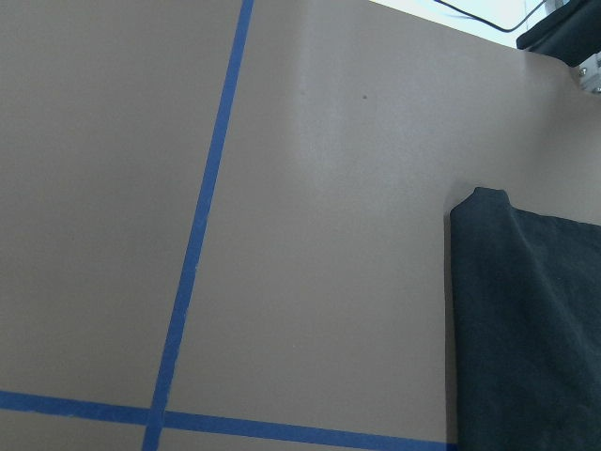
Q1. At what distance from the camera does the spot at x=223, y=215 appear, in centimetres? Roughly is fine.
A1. 33 cm

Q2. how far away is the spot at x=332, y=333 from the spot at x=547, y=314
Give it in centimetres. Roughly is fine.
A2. 17 cm

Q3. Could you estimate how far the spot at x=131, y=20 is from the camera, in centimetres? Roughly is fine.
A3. 36 cm

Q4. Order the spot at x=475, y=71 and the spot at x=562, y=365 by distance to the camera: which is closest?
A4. The spot at x=562, y=365

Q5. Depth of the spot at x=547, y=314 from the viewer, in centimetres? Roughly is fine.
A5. 35 cm

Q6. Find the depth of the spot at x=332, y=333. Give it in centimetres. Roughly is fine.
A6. 32 cm

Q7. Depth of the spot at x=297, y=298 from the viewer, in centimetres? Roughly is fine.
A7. 33 cm

